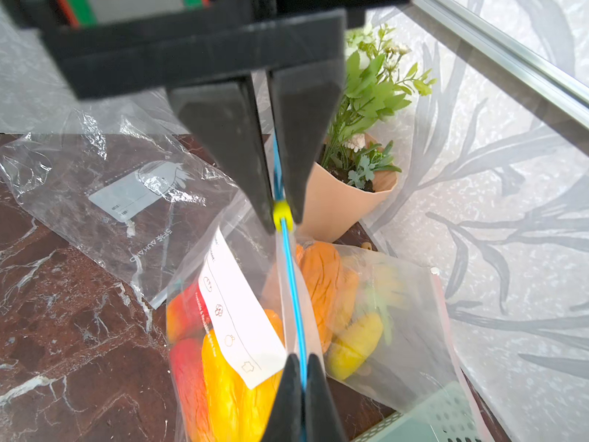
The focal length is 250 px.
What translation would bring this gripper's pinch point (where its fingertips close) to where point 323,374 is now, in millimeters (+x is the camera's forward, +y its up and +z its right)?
(-14, 4, 6)

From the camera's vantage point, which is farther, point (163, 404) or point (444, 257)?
point (444, 257)

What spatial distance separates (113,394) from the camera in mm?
286

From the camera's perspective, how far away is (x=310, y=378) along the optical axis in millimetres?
79

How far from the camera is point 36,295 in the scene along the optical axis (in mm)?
315

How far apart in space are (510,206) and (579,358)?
235mm

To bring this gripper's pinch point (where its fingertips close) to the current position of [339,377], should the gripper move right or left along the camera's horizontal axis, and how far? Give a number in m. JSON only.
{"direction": "right", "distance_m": 0.062}

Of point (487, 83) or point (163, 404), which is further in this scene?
point (487, 83)

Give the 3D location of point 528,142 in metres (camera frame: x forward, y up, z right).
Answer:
(0.373, 0.112, 0.361)

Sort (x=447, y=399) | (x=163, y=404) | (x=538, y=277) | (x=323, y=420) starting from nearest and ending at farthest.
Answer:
(x=323, y=420) → (x=163, y=404) → (x=447, y=399) → (x=538, y=277)

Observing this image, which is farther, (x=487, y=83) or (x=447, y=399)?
(x=487, y=83)

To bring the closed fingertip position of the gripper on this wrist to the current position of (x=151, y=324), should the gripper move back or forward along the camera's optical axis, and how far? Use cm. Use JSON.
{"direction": "forward", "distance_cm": 24.4}

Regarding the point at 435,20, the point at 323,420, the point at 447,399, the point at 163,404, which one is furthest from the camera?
the point at 435,20

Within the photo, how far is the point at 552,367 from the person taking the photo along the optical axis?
0.394 meters

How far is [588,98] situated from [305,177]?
43.8 centimetres

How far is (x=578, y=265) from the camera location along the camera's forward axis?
1.155 ft

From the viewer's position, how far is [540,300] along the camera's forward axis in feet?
1.291

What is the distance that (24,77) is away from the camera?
43.7cm

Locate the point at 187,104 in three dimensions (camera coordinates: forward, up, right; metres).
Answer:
(0.064, 0.027, -0.027)

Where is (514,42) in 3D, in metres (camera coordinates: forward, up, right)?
(0.342, 0.234, 0.311)

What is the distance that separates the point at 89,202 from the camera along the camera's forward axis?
405 millimetres

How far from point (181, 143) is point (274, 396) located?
1.668 feet

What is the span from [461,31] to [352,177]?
26.7 cm

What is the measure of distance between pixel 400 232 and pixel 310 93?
571mm

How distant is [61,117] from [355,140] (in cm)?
56.8

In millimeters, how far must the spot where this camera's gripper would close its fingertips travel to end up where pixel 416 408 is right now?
326

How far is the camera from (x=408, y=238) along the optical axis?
56.4cm
